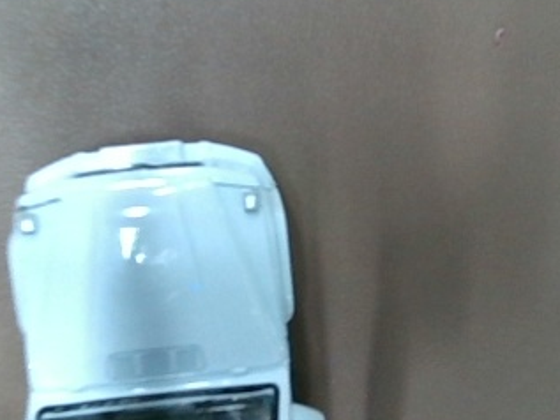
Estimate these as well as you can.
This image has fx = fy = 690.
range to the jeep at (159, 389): 12.2 cm
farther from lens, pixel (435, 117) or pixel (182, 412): pixel (435, 117)
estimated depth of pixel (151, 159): 13.5 cm
